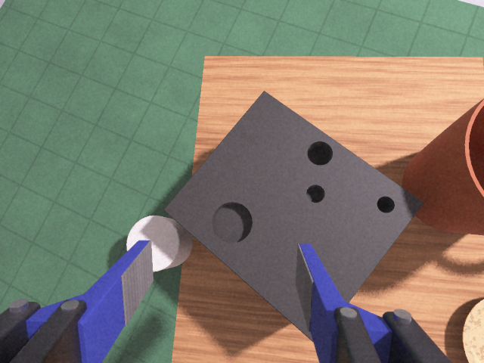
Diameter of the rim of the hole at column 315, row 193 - 1.2 centimetres
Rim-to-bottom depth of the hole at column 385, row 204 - 1.7 centimetres
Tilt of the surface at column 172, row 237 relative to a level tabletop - 0°
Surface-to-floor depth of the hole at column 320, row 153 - 1.5 centimetres
